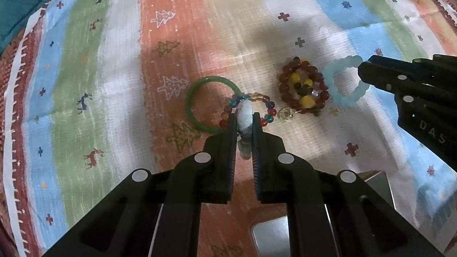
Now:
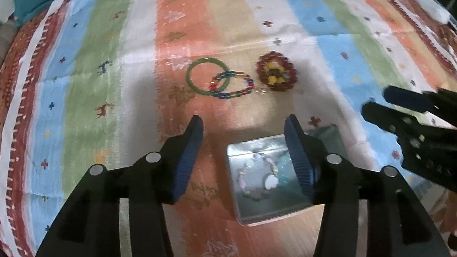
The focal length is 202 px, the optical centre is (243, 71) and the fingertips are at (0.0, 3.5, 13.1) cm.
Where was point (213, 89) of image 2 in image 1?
[223, 122]
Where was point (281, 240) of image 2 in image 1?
out of view
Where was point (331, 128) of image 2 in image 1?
[380, 175]
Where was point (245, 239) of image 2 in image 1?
out of view
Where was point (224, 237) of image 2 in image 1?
out of view
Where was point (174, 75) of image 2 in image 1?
[169, 107]
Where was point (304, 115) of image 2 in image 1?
[340, 144]
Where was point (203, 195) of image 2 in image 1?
[226, 256]
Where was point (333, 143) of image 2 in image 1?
[382, 184]
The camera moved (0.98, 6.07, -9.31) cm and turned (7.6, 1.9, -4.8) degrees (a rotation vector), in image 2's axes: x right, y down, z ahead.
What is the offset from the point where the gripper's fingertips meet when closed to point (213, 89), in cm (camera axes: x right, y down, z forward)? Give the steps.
Same point in image 1: (223, 122)
Lens distortion: small
With the camera's turn undone = (223, 122) rotated by (-7.6, -1.9, 4.8) degrees = (210, 150)
Shift in y = 150 - 89 = 61 px
Pixels from centre = 150 - 71 = 79 px
Depth = (focal length × move down - pixels from centre × move ahead) / shift = (202 × 6.07 - 79 × (-9.31)) / 61 = (1226.14 - (-735.49)) / 61 = 1961.63 / 61 = 32.2 cm
Right of the camera = (x - centre x) × depth / focal length = (213 - 243) × 32.2 / 202 = -4.8 cm
Down from the camera = (y - centre y) × depth / focal length = (89 - 71) × 32.2 / 202 = 2.9 cm
From the fingertips = (right, down, depth) - fingertips = (-4.8, 2.9, 32.2) - (0.0, 3.5, 13.1) = (-4.8, -0.6, 19.1) cm
Would closing now pinch that exact spot? no
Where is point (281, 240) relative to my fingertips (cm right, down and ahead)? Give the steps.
Same point in image 1: out of view, so can't triangulate
Depth by eye ≈ 18.4 cm
Right of the camera ≈ 4.7 cm
Down from the camera ≈ 21.3 cm
From the fingertips = (right, down, depth) - fingertips = (4.7, 21.3, 18.4) - (0.0, 3.5, 13.1) = (4.7, 17.8, 5.3) cm
Would closing now pinch that exact spot? no
